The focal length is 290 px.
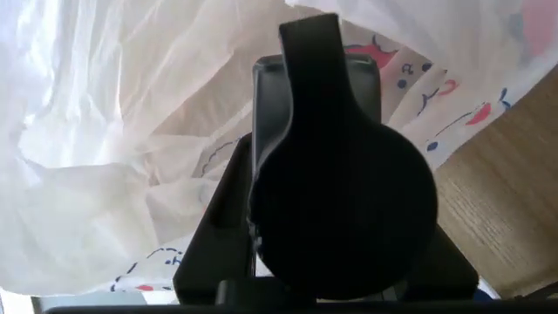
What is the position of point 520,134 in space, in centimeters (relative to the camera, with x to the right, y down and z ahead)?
(17.3, -1.5, 20.2)

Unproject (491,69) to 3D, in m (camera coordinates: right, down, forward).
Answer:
(0.096, -0.039, 0.128)

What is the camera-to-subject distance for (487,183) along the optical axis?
20.4cm

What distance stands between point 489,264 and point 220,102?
0.820 feet

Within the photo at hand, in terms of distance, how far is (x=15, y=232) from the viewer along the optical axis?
7.30 inches

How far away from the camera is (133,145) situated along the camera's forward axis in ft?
0.79

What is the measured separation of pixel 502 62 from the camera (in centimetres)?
12.3

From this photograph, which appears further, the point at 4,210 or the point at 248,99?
the point at 248,99

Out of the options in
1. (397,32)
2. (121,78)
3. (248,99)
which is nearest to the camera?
(397,32)

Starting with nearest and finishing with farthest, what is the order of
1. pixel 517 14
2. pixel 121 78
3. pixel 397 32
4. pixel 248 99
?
pixel 517 14 < pixel 397 32 < pixel 121 78 < pixel 248 99

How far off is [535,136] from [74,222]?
0.34 meters

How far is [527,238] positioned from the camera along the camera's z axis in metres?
0.19

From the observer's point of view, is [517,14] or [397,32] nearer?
[517,14]

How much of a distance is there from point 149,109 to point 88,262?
0.421 ft

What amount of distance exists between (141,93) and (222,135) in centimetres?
7.8

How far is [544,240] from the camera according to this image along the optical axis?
0.19m

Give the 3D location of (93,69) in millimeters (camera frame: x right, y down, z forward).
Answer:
(-126, -59, 192)

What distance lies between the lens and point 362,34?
224mm

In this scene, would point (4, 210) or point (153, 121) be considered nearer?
point (4, 210)

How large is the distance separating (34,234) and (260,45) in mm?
223

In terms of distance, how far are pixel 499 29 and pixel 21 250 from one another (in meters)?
0.30

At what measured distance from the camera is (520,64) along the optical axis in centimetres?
11.6

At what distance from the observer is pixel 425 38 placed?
0.16 m
